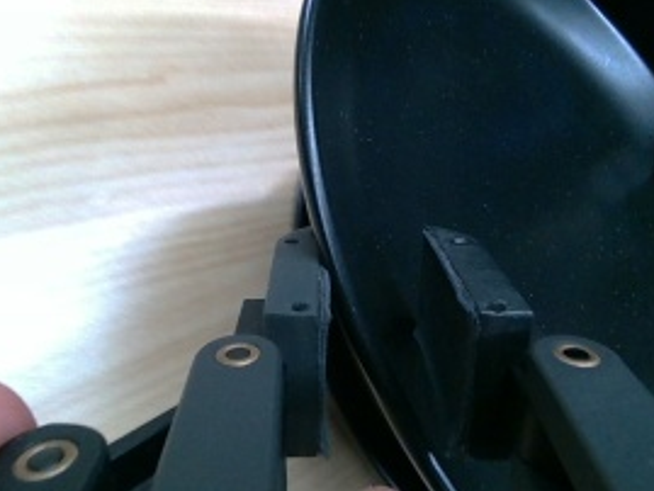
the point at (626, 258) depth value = 202 millimeters
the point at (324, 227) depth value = 98 millimeters
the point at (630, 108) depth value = 222 millimeters
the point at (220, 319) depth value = 178 millimeters
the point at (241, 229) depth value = 200 millimeters
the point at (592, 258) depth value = 196 millimeters
